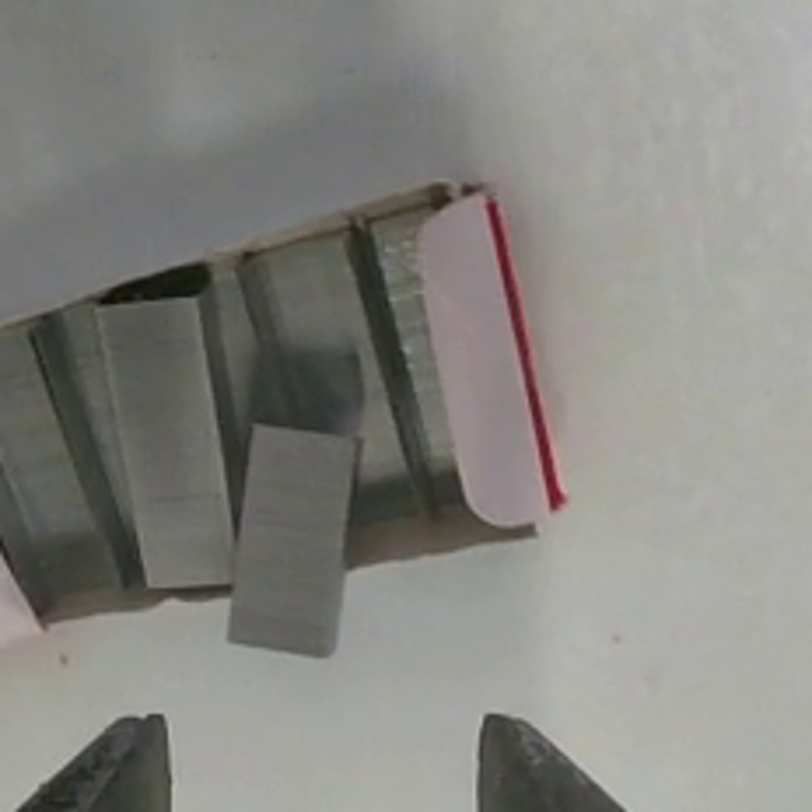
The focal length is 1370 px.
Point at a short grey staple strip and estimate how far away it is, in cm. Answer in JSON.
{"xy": [288, 603], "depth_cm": 16.6}
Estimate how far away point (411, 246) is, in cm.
15.6
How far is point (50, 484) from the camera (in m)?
0.167
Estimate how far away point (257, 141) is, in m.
0.155
